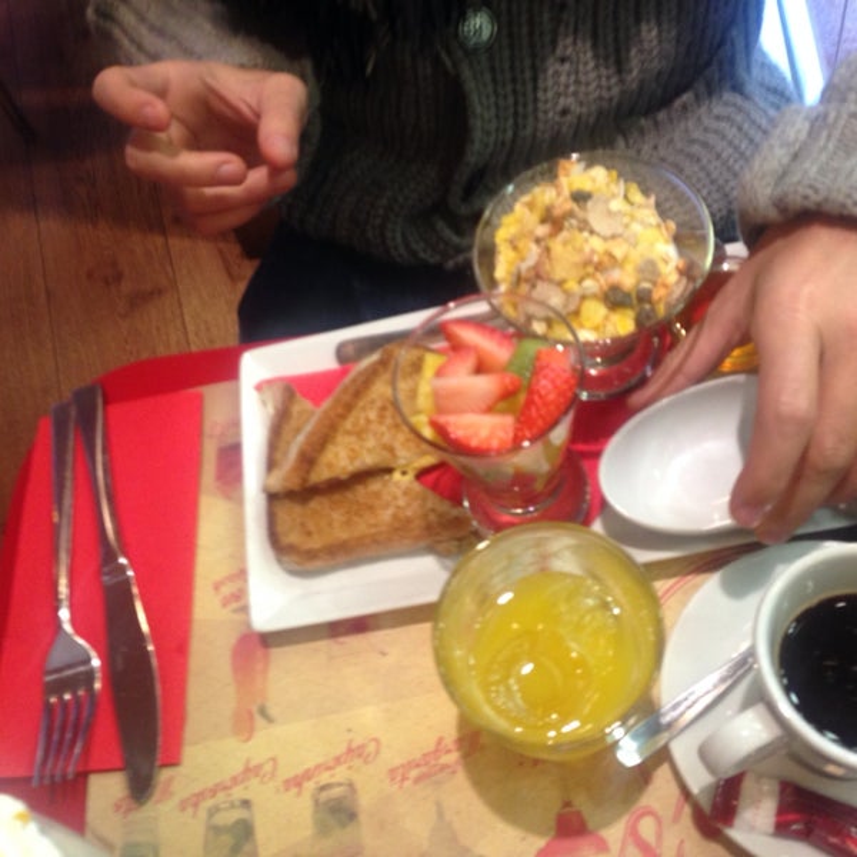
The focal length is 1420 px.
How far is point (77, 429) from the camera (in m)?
0.757
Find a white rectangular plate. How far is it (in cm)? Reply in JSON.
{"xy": [394, 572], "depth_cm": 68.4}
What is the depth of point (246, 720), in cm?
65.6
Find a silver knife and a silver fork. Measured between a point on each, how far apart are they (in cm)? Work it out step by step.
Silver knife: pixel (123, 613), depth ≈ 69.2 cm
Silver fork: pixel (67, 644), depth ≈ 68.6 cm
Gap across the image ≈ 2.9 cm
Depth gap = 69.2 − 68.6 = 0.6 cm
Total distance = √(gap across the image² + depth gap²) = √(2.9² + 0.6²) = 3.0 cm
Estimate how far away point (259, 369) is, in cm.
76.1
